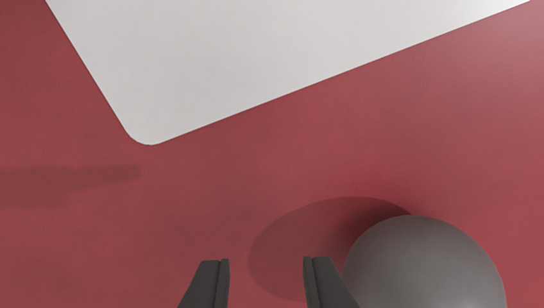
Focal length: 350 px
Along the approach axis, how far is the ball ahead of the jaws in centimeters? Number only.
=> 2.5
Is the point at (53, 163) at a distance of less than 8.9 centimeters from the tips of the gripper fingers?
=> no
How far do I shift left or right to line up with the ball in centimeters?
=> right by 5.8
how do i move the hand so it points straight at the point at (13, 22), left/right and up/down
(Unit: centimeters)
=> left by 9.5, then up by 5.8
